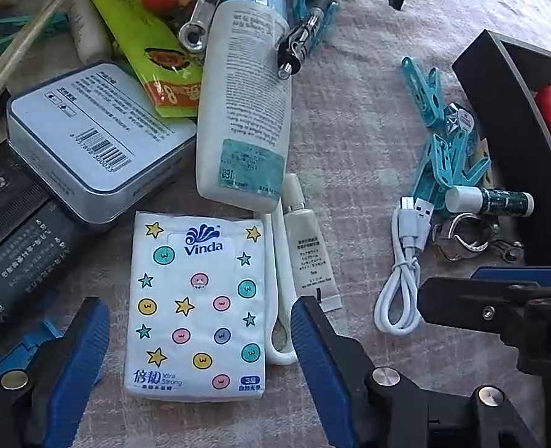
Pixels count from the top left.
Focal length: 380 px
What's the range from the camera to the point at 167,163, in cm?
Approximately 14.7 centimeters.
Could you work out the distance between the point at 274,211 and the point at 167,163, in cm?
Approximately 5.5 centimeters.
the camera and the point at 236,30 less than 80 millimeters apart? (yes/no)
No.
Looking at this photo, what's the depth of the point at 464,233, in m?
Approximately 0.206 meters.
